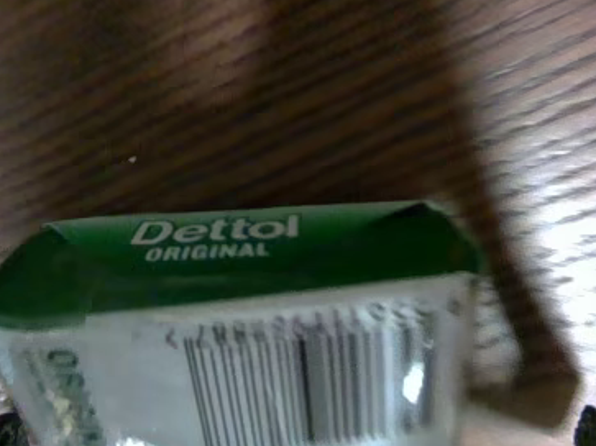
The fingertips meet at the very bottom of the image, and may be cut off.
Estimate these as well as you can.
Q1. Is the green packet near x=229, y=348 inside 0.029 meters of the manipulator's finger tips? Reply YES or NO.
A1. NO

